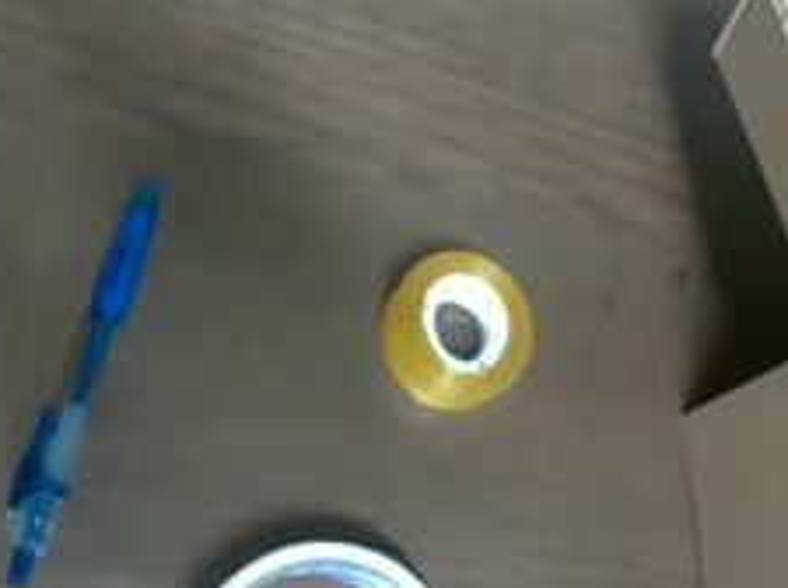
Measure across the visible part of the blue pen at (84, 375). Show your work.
Physical span ≈ 12.7 cm
Edges: (15, 549), (157, 195)
Span in pixels = √((157 - 15)² + (549 - 195)²) = 381 px
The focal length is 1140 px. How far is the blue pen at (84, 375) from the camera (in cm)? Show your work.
Distance = focal length · physical span / span in pixels = 1140 · 12.7 / 381 = 38.0 cm
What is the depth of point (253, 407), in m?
0.395
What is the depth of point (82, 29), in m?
0.428
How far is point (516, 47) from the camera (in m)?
0.500
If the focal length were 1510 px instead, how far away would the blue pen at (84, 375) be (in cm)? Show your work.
Distance = focal length · physical span / span in pixels = 1510 · 12.7 / 381 = 50.3 cm
